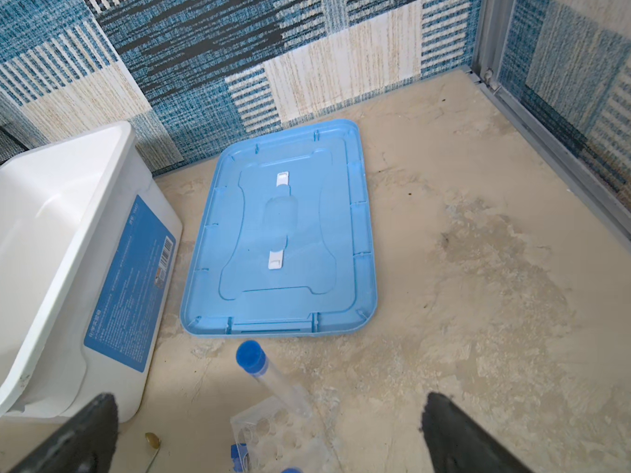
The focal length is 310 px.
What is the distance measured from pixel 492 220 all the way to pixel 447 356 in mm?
161

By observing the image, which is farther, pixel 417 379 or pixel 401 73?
pixel 401 73

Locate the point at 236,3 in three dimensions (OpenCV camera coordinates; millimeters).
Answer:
(-118, -320, 448)

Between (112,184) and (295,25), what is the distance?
36.0 centimetres

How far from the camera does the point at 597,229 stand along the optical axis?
364mm

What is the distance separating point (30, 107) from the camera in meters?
0.48

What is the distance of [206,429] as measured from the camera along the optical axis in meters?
0.32

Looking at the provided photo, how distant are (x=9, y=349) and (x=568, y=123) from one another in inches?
31.00

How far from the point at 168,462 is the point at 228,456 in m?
0.07

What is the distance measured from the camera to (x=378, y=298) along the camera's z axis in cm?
34.9

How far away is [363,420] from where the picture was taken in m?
0.30

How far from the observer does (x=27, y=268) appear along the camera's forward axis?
0.39m

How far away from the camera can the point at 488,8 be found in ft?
1.69

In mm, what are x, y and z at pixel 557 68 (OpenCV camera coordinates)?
(308, -205, 459)

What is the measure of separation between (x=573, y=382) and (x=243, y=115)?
0.55 m

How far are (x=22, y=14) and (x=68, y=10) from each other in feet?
0.21

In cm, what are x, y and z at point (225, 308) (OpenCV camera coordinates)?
(-11.6, 8.5, 38.8)

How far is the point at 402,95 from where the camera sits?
1.803 ft

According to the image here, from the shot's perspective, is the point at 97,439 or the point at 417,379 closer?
the point at 97,439

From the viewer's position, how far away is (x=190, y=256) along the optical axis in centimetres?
45.5

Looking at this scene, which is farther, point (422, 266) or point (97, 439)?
point (422, 266)

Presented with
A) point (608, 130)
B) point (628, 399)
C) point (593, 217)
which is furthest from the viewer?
point (608, 130)

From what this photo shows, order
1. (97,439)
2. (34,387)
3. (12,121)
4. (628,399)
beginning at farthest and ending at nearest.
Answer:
1. (12,121)
2. (628,399)
3. (34,387)
4. (97,439)
